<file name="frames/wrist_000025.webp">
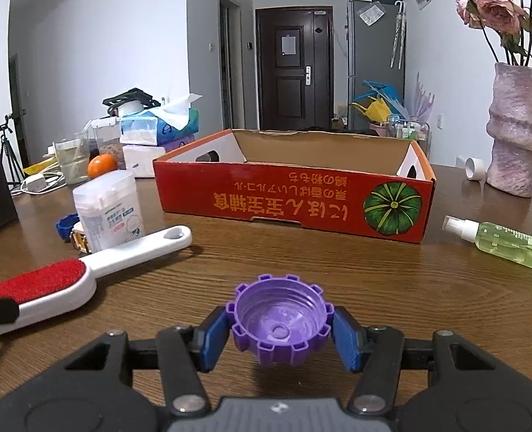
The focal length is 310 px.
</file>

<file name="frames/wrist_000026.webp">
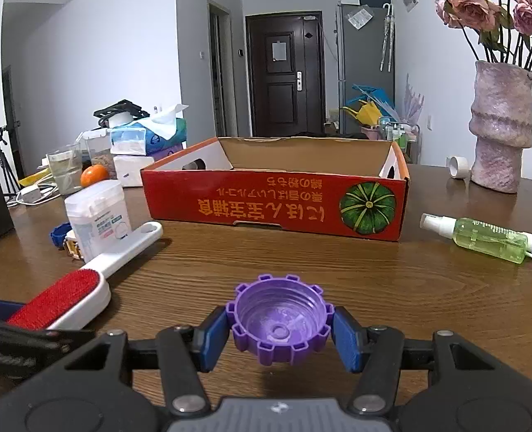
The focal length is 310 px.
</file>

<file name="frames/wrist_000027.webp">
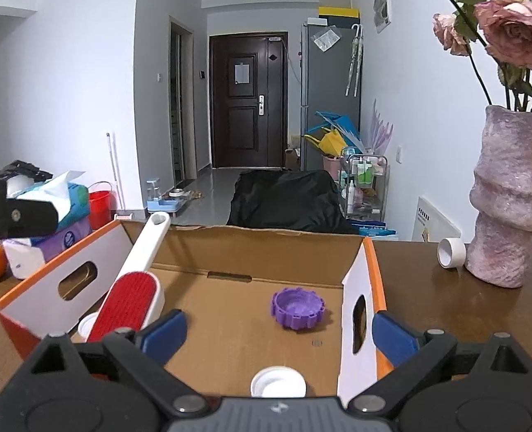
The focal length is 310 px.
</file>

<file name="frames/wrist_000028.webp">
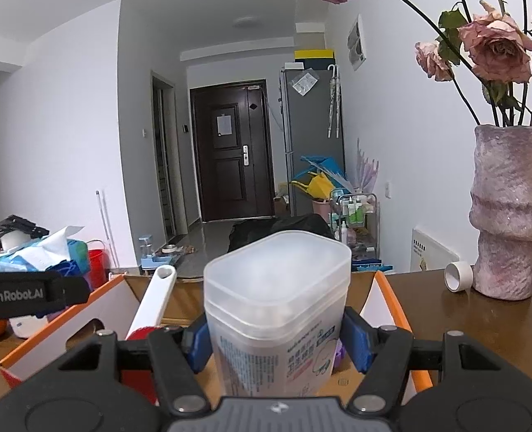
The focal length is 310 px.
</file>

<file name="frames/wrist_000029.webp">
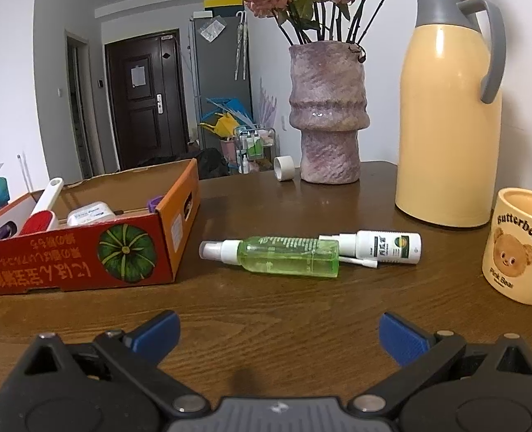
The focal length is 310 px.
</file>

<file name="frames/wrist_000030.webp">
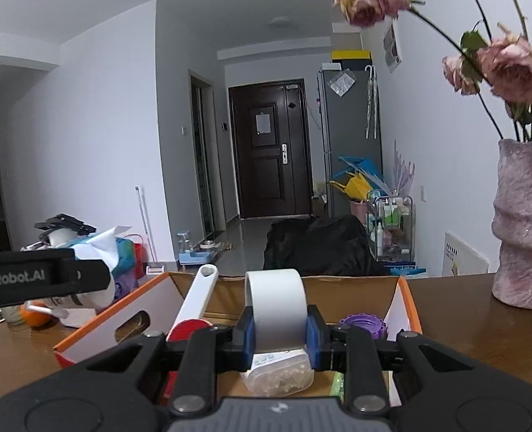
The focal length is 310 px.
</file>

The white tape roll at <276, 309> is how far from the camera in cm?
12.4
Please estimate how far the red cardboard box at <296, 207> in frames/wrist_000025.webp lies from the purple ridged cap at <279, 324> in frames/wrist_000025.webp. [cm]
19.9
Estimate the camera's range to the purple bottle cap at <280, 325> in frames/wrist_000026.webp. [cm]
14.1
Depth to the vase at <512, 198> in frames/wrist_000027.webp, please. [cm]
29.2
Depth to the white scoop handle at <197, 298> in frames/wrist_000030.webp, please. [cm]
35.6
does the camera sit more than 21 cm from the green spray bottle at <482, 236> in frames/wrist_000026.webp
Yes.
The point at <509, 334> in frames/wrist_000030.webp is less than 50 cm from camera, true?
Yes.
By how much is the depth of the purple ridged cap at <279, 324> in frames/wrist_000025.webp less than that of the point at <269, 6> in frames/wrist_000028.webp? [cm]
279.7
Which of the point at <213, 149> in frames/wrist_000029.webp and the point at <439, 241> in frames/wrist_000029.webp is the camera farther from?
point at <213, 149> in frames/wrist_000029.webp
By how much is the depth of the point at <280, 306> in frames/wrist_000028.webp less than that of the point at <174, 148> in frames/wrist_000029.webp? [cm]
448.4
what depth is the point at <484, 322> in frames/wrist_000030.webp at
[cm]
31.9
